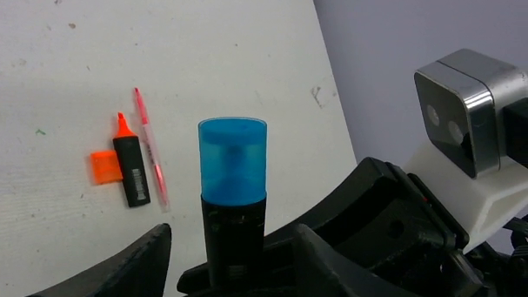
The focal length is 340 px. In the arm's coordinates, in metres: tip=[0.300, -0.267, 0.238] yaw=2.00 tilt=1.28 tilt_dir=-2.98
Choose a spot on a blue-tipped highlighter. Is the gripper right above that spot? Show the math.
Blue-tipped highlighter: pixel (233, 142)
Spot straight below the gripper: (236, 231)
Error right in the image ≈ -0.023 m
Error up in the image ≈ 0.026 m
Image right, in the arm's axes = (cos(yaw), sin(yaw)) = (cos(2.00), sin(2.00)) = (-0.416, 0.909)
Image up, in the arm's axes = (-sin(yaw), cos(yaw)) = (-0.909, -0.416)
Move = error right × image right + error up × image up = -0.023 × (-0.416, 0.909) + 0.026 × (-0.909, -0.416) = (-0.014, -0.032) m
New position = tip + move = (0.300, -0.267) + (-0.014, -0.032) = (0.286, -0.299) m
Distance to move = √((-0.014)² + (-0.032)²) = 0.035 m
Lined up (within 0.02 m)? 0.035 ≥ 0.02, so no
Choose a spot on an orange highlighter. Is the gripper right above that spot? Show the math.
Orange highlighter: pixel (126, 141)
Spot straight below the gripper: (236, 231)
Error right in the image ≈ 0.024 m, after correcting for the viewing angle (in raw pixels, the point is left of the landing spot)
Error up in the image ≈ 0.122 m
Image right, in the arm's axes = (cos(yaw), sin(yaw)) = (cos(2.00), sin(2.00)) = (-0.416, 0.909)
Image up, in the arm's axes = (-sin(yaw), cos(yaw)) = (-0.909, -0.416)
Move = error right × image right + error up × image up = 0.024 × (-0.416, 0.909) + 0.122 × (-0.909, -0.416) = (-0.121, -0.029) m
New position = tip + move = (0.300, -0.267) + (-0.121, -0.029) = (0.179, -0.296) m
Distance to move = √((-0.121)² + (-0.029)²) = 0.124 m
Lined up (within 0.02 m)? 0.124 ≥ 0.02, so no
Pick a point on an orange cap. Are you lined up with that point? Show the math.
Orange cap: pixel (105, 165)
Spot straight below the gripper: (236, 231)
Error right in the image ≈ 0.009 m, after correcting for the viewing angle (in raw pixels, the point is left of the landing spot)
Error up in the image ≈ 0.093 m
Image right, in the arm's axes = (cos(yaw), sin(yaw)) = (cos(2.00), sin(2.00)) = (-0.416, 0.909)
Image up, in the arm's axes = (-sin(yaw), cos(yaw)) = (-0.909, -0.416)
Move = error right × image right + error up × image up = 0.009 × (-0.416, 0.909) + 0.093 × (-0.909, -0.416) = (-0.088, -0.031) m
New position = tip + move = (0.300, -0.267) + (-0.088, -0.031) = (0.212, -0.298) m
Distance to move = √((-0.088)² + (-0.031)²) = 0.093 m
Lined up (within 0.02 m)? 0.093 ≥ 0.02, so no
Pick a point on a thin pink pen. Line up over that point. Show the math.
Thin pink pen: pixel (150, 138)
Spot straight below the gripper: (236, 231)
Error right in the image ≈ 0.053 m, after correcting for the viewing angle (in raw pixels, the point is left of the landing spot)
Error up in the image ≈ 0.138 m
Image right, in the arm's axes = (cos(yaw), sin(yaw)) = (cos(2.00), sin(2.00)) = (-0.416, 0.909)
Image up, in the arm's axes = (-sin(yaw), cos(yaw)) = (-0.909, -0.416)
Move = error right × image right + error up × image up = 0.053 × (-0.416, 0.909) + 0.138 × (-0.909, -0.416) = (-0.147, -0.009) m
New position = tip + move = (0.300, -0.267) + (-0.147, -0.009) = (0.153, -0.276) m
Distance to move = √((-0.147)² + (-0.009)²) = 0.147 m
Lined up before the move (within 0.02 m)? 0.147 ≥ 0.02, so no
